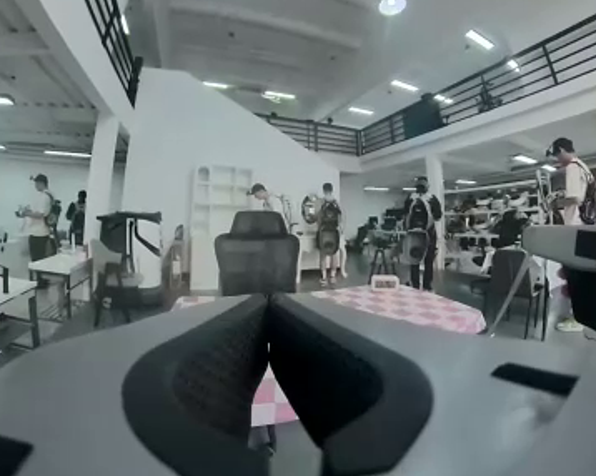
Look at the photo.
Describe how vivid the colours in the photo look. Muted and washed out
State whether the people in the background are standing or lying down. Standing
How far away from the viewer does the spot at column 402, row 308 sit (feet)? Roughly 3.7 ft.
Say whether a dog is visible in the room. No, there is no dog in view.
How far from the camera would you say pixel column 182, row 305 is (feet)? Roughly 3.4 ft.
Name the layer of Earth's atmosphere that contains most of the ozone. The stratosphere
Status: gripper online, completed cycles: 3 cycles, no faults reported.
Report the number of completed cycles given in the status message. 3 cycles
